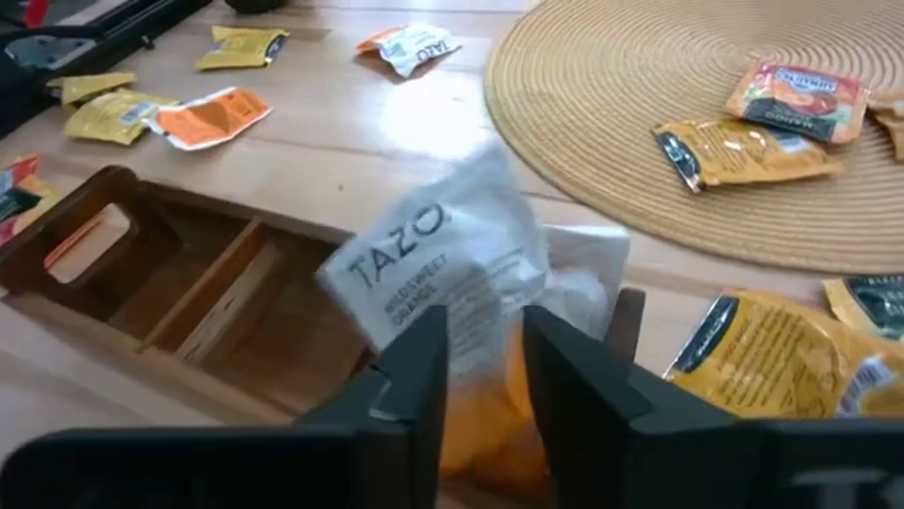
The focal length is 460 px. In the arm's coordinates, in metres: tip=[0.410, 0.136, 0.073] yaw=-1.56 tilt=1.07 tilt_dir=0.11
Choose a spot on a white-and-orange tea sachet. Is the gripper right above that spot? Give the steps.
White-and-orange tea sachet: pixel (439, 269)
Spot straight below the gripper: (495, 336)
Error right in the picture ≈ -0.012 m
Error up in the picture ≈ 0.014 m
Picture right, in the arm's axes = (cos(yaw), sin(yaw)) = (cos(-1.56), sin(-1.56)) = (0.011, -1.000)
Picture up, in the arm's axes = (-sin(yaw), cos(yaw)) = (1.000, 0.011)
Move = error right × picture right + error up × picture up = -0.012 × (0.011, -1.000) + 0.014 × (1.000, 0.011) = (0.014, 0.012) m
Goal = tip + move = (0.410, 0.136) + (0.014, 0.012) = (0.424, 0.148) m
Distance to move = √(0.014² + 0.012²) = 0.018 m
Lined up (within 0.02 m)? 0.018 < 0.02, so yes
